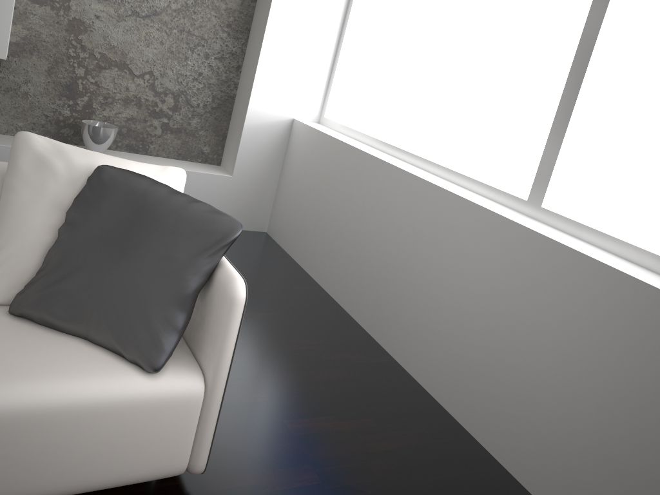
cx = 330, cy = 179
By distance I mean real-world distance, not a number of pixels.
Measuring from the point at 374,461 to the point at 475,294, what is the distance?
2.55 ft

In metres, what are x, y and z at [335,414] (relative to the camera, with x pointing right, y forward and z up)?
(0.02, 2.19, -0.90)

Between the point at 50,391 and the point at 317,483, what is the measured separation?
0.90 meters

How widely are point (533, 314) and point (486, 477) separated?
61 cm

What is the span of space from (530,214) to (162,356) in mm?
1627

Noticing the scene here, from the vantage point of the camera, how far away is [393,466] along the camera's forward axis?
1.97 metres

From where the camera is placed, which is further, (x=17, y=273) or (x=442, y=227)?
(x=442, y=227)

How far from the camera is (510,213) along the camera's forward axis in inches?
94.6

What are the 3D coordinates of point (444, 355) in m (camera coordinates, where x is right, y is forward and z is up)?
(0.50, 2.47, -0.77)

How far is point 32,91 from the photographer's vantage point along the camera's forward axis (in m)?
3.50

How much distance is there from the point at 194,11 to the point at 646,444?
341 centimetres

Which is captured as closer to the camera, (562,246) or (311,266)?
(562,246)

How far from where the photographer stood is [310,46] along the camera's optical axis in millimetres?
3965

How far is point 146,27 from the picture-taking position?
146 inches

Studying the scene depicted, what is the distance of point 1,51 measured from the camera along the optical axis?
10.3 feet

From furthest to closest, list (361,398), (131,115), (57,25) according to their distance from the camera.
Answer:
(131,115)
(57,25)
(361,398)

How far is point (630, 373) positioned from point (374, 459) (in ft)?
2.93

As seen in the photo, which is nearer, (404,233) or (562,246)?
(562,246)

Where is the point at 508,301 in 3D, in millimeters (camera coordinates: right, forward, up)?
(695, 2206, -476)

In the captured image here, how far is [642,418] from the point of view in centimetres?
172

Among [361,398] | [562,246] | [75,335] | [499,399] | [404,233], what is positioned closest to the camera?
[75,335]

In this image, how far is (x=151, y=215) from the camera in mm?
1649

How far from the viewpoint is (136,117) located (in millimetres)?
3832
